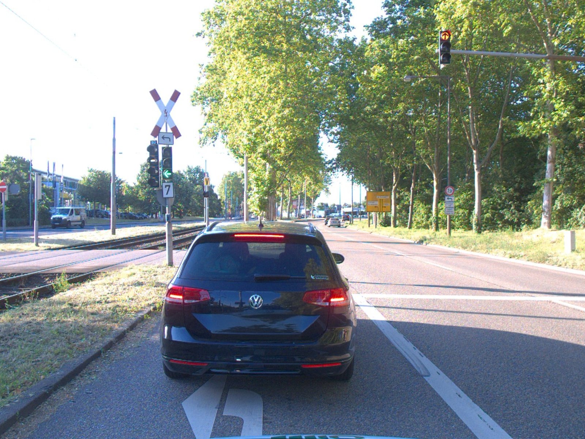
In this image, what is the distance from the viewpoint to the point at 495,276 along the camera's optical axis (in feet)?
52.5

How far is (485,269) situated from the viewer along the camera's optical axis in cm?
1864

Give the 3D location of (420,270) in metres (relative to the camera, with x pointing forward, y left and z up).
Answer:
(17.44, -3.76, -1.44)

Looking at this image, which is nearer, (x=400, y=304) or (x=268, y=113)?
(x=400, y=304)

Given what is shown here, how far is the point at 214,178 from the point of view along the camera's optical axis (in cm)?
2797

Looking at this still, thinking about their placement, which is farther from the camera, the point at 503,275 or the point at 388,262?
the point at 388,262

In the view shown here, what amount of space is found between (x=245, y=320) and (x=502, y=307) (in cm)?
709

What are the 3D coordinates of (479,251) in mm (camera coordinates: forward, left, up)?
(27272, -8601, -1414)

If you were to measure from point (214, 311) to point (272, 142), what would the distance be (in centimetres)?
3319

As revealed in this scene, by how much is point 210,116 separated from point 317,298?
5734 centimetres

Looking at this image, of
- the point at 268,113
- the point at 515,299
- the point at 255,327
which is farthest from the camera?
the point at 268,113

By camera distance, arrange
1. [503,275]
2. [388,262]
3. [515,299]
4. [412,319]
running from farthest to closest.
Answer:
[388,262]
[503,275]
[515,299]
[412,319]

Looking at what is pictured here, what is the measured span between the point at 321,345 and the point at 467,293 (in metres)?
8.32

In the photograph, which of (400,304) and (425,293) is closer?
(400,304)

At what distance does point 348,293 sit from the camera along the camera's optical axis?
4935 mm

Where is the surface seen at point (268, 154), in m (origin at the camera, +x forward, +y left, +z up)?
(41.88, 1.67, 4.39)

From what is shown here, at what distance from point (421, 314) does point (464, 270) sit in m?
8.95

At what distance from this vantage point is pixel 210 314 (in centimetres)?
478

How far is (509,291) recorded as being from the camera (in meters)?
12.9

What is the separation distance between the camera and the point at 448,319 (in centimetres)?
909

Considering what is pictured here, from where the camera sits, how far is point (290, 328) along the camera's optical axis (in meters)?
4.70

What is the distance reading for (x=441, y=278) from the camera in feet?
49.6

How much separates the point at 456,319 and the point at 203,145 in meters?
55.4
